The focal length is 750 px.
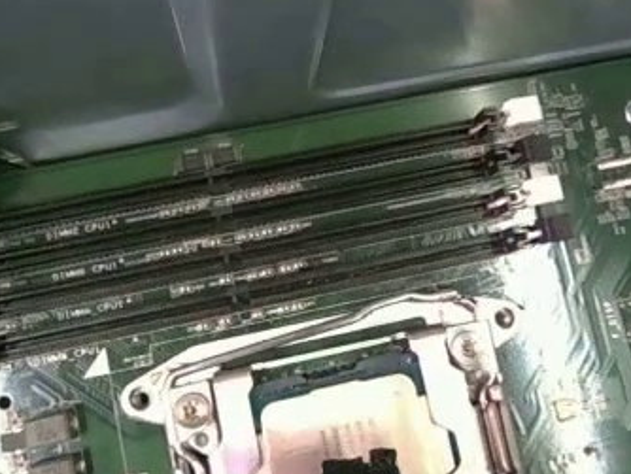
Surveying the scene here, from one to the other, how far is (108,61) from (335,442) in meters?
0.101

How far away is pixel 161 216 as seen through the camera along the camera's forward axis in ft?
0.626

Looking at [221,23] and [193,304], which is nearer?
[221,23]

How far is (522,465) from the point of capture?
0.617ft

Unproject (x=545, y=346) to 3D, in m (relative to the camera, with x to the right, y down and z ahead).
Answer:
(0.060, 0.028, 0.196)

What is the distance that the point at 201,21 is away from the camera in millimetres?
134

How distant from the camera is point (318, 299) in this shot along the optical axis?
192 mm

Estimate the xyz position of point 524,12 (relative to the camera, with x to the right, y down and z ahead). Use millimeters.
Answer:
(46, -49, 161)

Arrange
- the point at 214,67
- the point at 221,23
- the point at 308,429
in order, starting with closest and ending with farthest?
the point at 221,23 < the point at 214,67 < the point at 308,429

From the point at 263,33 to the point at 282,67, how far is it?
0.072 feet

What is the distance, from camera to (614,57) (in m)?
0.208

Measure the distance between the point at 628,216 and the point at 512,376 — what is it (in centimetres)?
5.4

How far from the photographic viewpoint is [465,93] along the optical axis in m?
0.200

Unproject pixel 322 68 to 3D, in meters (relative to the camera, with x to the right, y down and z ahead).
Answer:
(0.002, -0.039, 0.172)

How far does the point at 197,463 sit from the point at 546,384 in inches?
3.55

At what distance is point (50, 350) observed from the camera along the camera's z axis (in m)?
0.185

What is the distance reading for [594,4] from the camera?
6.54 inches

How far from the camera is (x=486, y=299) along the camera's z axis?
19.5 cm

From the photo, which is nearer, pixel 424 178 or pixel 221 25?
pixel 221 25

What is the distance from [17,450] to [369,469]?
0.290 feet

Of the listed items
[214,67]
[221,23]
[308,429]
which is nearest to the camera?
[221,23]

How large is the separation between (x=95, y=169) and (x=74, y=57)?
0.178ft

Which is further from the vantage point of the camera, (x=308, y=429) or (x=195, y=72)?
(x=308, y=429)
